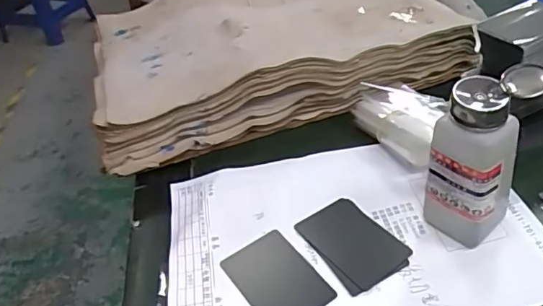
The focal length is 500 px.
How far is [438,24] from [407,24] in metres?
0.037

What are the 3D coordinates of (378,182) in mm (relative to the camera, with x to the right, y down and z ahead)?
(99, 28, 460)

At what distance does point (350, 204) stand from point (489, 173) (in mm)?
139

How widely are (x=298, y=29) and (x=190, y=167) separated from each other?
21.3 centimetres

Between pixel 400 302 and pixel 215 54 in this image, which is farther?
pixel 215 54

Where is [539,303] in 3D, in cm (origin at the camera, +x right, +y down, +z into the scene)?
(18.9, 10.7, 34.2)

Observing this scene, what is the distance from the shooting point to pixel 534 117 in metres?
0.460

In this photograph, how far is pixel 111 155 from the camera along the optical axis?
509mm

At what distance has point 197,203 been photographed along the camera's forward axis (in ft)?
1.539

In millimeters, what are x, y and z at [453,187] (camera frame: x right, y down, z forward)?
(137, 26, 367)

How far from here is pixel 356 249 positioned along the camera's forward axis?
404 millimetres

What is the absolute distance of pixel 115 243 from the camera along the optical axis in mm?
1592

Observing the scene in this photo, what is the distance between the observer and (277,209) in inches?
17.77

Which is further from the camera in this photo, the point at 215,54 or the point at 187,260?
the point at 215,54

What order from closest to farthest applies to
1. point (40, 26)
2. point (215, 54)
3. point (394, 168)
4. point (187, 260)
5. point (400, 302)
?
point (400, 302)
point (187, 260)
point (394, 168)
point (215, 54)
point (40, 26)

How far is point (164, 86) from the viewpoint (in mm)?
527

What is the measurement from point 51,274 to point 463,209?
1.382m

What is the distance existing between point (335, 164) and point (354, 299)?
0.515 ft

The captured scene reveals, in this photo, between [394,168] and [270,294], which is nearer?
[270,294]

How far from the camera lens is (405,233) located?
41.2 centimetres

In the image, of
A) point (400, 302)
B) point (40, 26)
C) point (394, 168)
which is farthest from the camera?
point (40, 26)

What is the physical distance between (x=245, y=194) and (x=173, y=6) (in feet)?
0.967

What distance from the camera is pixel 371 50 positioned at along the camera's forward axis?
0.526 meters
